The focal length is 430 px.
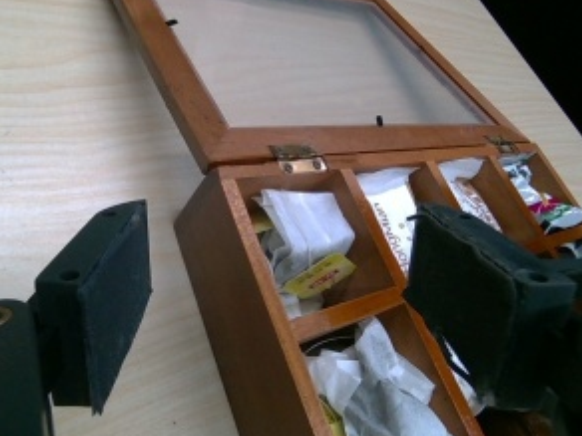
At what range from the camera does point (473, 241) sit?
0.075m

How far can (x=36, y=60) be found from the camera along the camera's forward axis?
0.647 feet

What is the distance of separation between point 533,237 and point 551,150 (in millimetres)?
260

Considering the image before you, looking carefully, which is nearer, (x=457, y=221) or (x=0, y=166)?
(x=457, y=221)

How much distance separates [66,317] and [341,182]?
0.146 meters

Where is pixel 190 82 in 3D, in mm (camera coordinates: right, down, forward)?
(-45, -61, 189)

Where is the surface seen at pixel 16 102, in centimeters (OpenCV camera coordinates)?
(-12.4, -5.2, 18.2)

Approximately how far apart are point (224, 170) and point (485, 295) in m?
0.109

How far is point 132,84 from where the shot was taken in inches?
8.74

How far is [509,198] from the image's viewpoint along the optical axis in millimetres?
269

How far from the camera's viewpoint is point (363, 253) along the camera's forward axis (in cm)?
18.9

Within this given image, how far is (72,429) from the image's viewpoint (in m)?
0.139

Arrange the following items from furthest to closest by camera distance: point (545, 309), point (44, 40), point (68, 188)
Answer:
point (44, 40) → point (68, 188) → point (545, 309)

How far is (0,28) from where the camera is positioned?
0.639 feet

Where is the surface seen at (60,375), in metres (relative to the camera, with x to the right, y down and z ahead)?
(-0.037, 0.026, 0.067)

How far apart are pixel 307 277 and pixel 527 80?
488mm

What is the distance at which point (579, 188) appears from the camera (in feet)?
1.508

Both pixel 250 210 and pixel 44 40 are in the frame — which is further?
pixel 44 40

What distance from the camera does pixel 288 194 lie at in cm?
18.3

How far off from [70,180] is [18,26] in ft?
0.302

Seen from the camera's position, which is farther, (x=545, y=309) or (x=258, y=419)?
(x=258, y=419)

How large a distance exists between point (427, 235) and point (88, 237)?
0.064 meters

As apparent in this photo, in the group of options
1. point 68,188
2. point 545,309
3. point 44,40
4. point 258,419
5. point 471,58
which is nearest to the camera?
point 545,309
